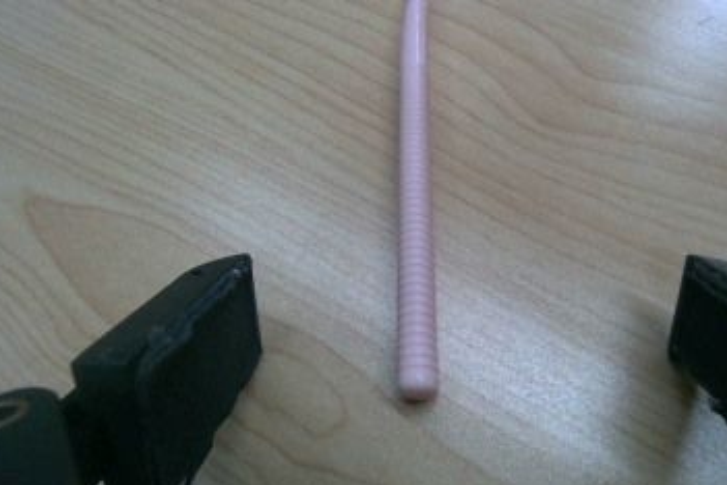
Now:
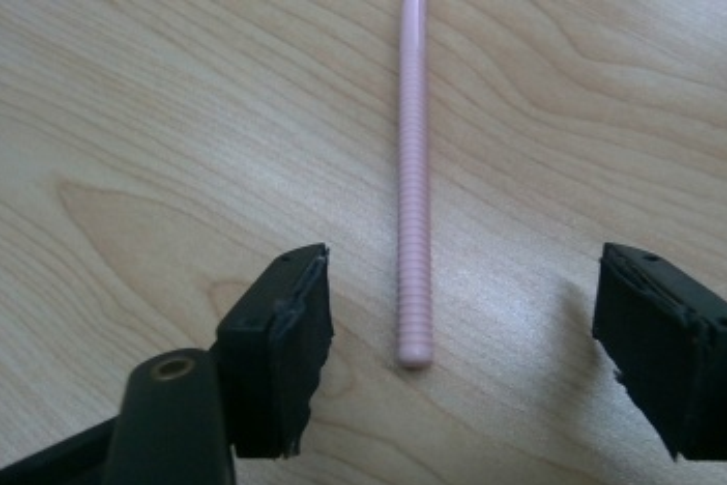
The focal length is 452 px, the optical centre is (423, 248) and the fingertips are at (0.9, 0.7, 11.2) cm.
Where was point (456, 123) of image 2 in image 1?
[459, 139]
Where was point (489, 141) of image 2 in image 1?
[495, 157]
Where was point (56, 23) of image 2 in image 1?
[48, 45]
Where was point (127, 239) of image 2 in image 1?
[96, 257]
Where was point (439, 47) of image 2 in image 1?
[440, 67]
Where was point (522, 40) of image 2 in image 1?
[525, 61]
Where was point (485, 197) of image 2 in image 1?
[493, 213]
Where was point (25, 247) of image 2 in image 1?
out of view
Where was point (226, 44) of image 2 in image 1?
[221, 64]
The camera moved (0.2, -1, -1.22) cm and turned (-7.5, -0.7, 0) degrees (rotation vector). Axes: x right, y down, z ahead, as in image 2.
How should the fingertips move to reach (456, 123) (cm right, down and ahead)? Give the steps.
Same point in image 1: (459, 139)
Lens distortion: small
With the camera's turn undone = (459, 139) rotated by (7.5, 0.7, 0) degrees = (466, 74)
Parallax in y = 74 - 123 = -49 px
Pixels from centre = 74 - 248 = -174 px
Depth = (focal length * move down - pixels from centre * move ahead) / parallax = (452 * (-1) - (-174) * (-1.22)) / (-49) = (-452 - 212.28) / (-49) = -664.28 / (-49) = 13.6 cm
Right of the camera = (x - centre x) * depth / focal length = (456 - 423) * 13.6 / 452 = 1.0 cm
Down from the camera = (y - centre y) * depth / focal length = (123 - 248) * 13.6 / 452 = -3.8 cm
Offset = (right, down, depth) - fingertips = (1.0, -3.8, 13.6) - (0.9, 0.7, 11.2) = (0.1, -4.5, 2.4) cm
Between the fingers? no
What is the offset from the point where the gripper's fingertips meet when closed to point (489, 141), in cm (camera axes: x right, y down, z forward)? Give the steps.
Same point in image 1: (495, 157)
Lens distortion: small
With the camera's turn undone = (495, 157) rotated by (7.5, 0.7, 0) degrees = (503, 93)
Parallax in y = 93 - 141 = -48 px
Pixels from centre = 93 - 248 = -155 px
Depth = (focal length * move down - pixels from centre * move ahead) / parallax = (452 * (-1) - (-155) * (-1.22)) / (-48) = (-452 - 189.1) / (-48) = -641.1 / (-48) = 13.4 cm
Right of the camera = (x - centre x) * depth / focal length = (489 - 423) * 13.4 / 452 = 2.0 cm
Down from the camera = (y - centre y) * depth / focal length = (141 - 248) * 13.4 / 452 = -3.2 cm
Offset = (right, down, depth) - fingertips = (2.0, -3.2, 13.4) - (0.9, 0.7, 11.2) = (1.1, -3.9, 2.2) cm
Between the fingers? no
